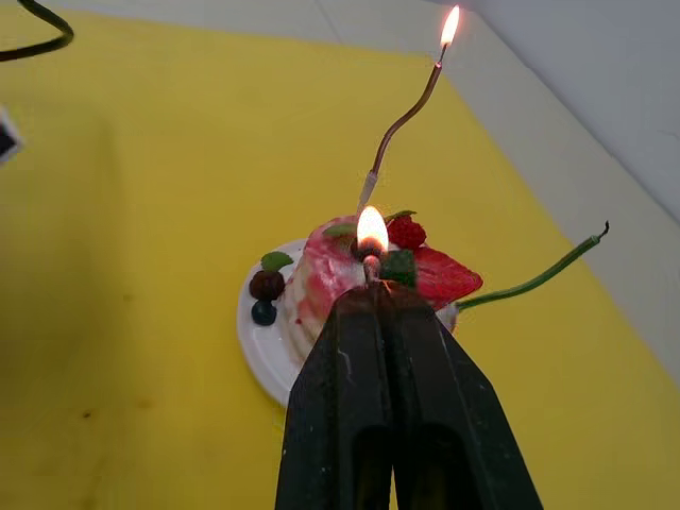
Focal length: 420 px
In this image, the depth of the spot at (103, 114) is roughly 29.1 cm.
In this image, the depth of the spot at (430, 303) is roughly 18.8 cm.
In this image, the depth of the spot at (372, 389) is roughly 6.3 cm.
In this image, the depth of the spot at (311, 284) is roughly 19.3 cm.
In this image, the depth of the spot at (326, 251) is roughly 19.8 cm.
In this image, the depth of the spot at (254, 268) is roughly 24.4 cm.
